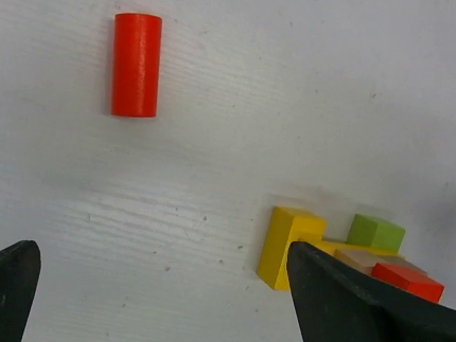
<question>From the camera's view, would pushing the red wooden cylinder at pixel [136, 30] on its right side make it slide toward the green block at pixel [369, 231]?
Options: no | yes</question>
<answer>no</answer>
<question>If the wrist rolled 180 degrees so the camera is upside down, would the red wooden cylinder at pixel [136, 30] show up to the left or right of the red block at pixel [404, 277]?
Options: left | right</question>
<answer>right</answer>
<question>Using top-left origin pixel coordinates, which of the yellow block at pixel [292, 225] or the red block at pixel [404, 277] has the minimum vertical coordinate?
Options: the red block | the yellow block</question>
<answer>the yellow block</answer>
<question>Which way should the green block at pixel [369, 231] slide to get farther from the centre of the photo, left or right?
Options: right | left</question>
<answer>right</answer>
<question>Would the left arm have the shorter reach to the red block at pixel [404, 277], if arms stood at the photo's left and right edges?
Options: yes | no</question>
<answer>no</answer>
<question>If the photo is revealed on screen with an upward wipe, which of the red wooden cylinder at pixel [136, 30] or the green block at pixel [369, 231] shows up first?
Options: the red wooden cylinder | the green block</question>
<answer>the green block</answer>
